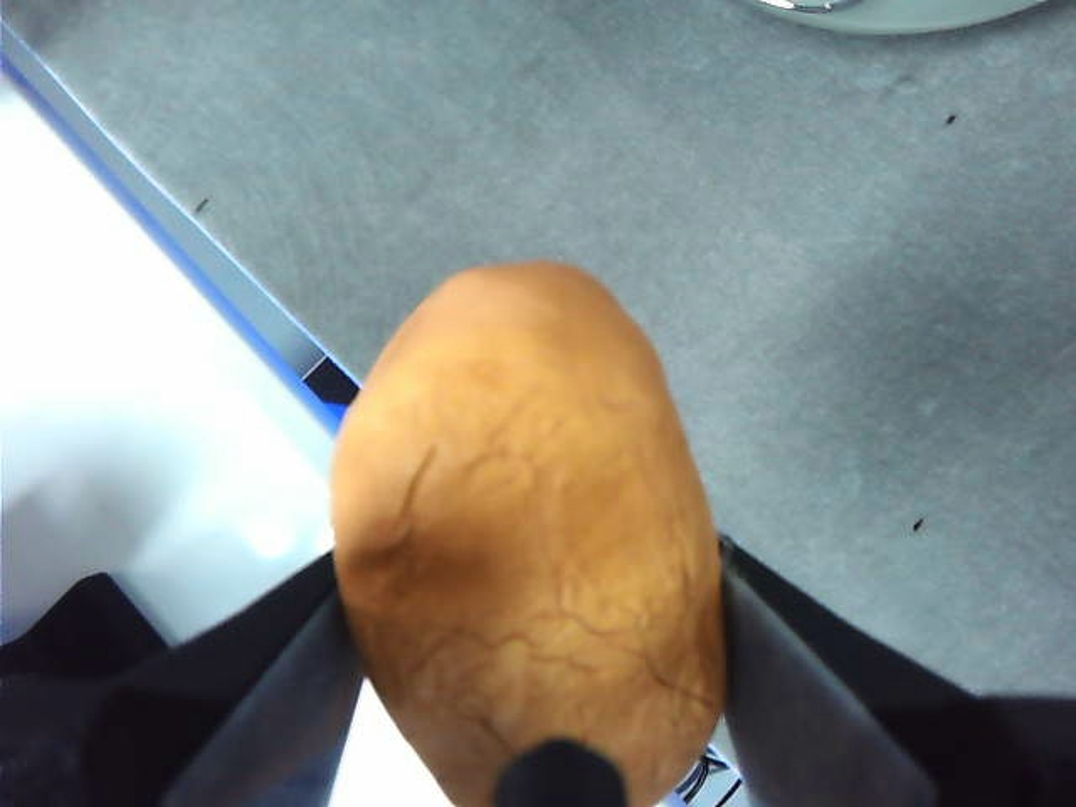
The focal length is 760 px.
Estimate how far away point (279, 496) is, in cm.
36.0
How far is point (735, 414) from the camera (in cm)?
32.8
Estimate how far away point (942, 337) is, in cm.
31.4
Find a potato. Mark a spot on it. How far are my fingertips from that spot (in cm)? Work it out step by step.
Where the fingertips would meet: pixel (557, 583), depth: about 12.3 cm
Potato: pixel (528, 559), depth: about 8.9 cm
Ahead = object depth - fingertip depth = 8.9 - 12.3 = -3.4 cm
Right of the fingertips: about -0.4 cm
Down from the fingertips: about -1.1 cm
Straight-line distance = sqrt(ahead^2 + right^2 + down^2) = sqrt((-3.4)^2 + (-0.4)^2 + (-1.1)^2) = 3.6 cm
